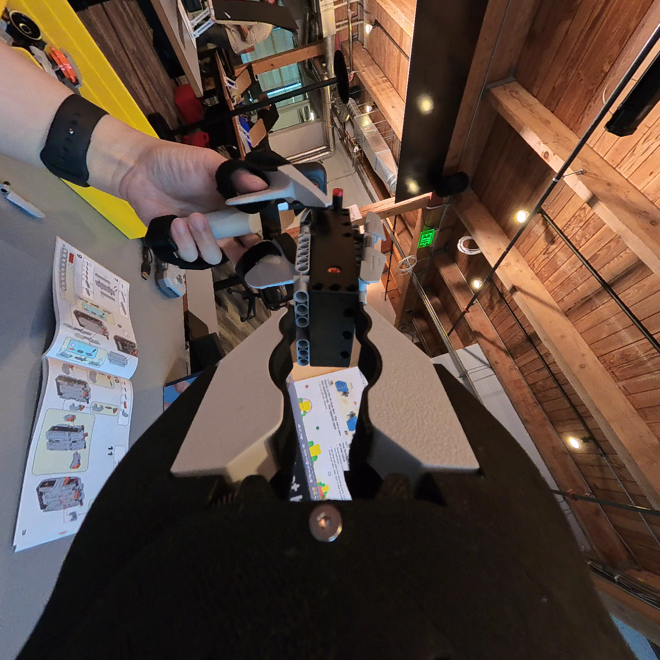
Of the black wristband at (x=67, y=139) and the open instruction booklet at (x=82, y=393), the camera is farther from the open instruction booklet.
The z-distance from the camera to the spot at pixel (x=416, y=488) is 0.066 meters.
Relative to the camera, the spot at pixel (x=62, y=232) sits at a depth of 0.394 meters.
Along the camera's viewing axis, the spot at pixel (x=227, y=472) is 0.063 meters out.
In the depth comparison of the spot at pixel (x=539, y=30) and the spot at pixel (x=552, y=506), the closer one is the spot at pixel (x=552, y=506).
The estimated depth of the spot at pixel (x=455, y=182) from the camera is 3.305 meters.
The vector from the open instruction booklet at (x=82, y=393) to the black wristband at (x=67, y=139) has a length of 0.276 meters.
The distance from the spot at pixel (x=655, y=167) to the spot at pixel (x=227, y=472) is 3.086 meters.
